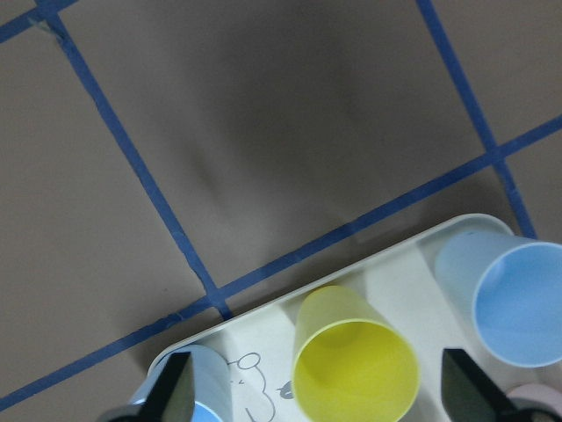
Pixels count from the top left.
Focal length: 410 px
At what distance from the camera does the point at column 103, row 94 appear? 0.291 meters.
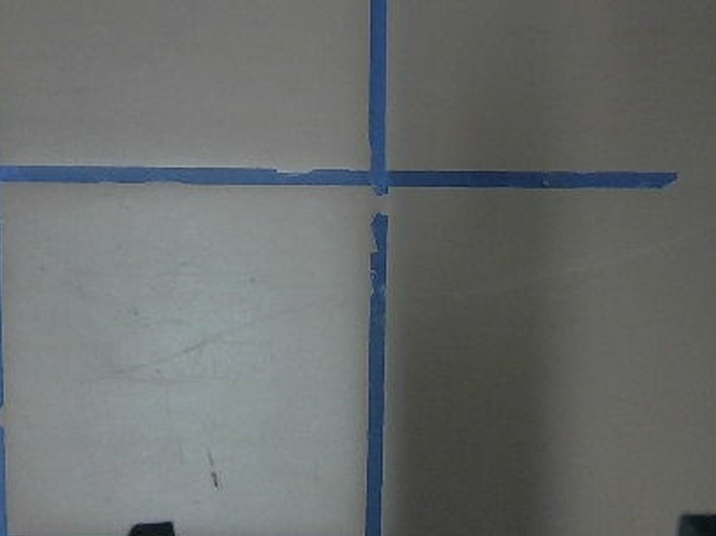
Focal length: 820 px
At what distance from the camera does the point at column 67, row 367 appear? 0.520 meters.
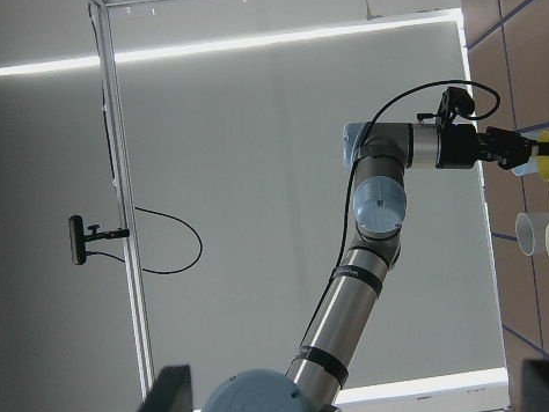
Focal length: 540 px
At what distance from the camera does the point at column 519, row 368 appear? 1.301 meters.
